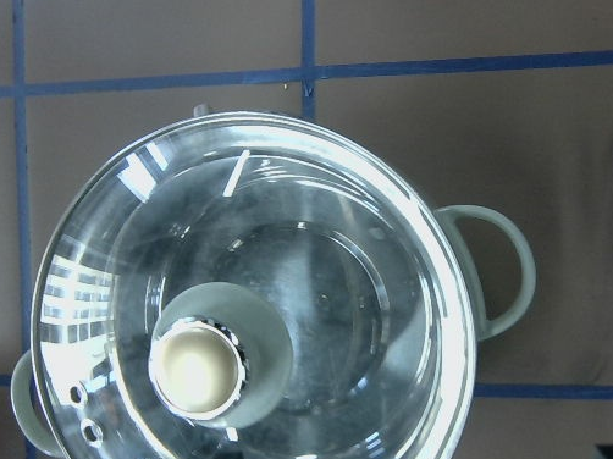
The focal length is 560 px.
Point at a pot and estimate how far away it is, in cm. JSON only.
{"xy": [316, 283], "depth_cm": 39.4}
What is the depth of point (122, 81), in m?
0.451
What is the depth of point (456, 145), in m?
0.419
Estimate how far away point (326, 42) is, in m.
0.429
